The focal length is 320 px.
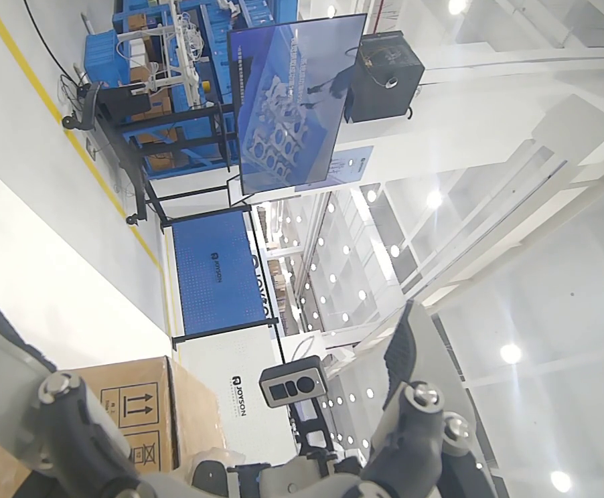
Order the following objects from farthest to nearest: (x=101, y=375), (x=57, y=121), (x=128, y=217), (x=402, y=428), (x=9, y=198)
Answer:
(x=128, y=217) > (x=57, y=121) > (x=9, y=198) > (x=101, y=375) > (x=402, y=428)

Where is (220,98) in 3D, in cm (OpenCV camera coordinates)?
(-72.1, -133.0, 292.5)

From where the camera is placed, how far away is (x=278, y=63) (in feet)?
6.90

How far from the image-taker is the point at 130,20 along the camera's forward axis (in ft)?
11.06

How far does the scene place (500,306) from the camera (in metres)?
4.76

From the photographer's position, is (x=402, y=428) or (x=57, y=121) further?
(x=57, y=121)

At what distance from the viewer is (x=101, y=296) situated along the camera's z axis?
18.94 inches

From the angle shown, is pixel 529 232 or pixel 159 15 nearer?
pixel 159 15

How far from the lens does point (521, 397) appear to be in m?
4.32

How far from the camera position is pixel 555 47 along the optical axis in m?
3.76

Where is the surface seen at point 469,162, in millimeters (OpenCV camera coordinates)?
(2012, -1034, 4318)

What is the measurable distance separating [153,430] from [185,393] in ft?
0.20

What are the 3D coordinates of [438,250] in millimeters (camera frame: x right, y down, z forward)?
(1977, 38, 5017)

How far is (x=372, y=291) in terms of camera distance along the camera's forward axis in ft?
19.55

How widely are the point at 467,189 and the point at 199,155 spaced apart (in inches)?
142.44

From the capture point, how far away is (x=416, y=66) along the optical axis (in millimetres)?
3244

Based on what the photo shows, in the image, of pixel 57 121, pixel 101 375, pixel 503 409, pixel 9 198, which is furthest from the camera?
pixel 503 409

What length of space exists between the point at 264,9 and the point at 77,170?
287.6 centimetres

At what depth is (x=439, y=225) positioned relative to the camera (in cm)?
505.9

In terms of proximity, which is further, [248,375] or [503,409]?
[503,409]

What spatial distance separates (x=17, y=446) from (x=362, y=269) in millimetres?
6243

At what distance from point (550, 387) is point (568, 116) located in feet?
10.30

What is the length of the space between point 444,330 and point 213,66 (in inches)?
198.17
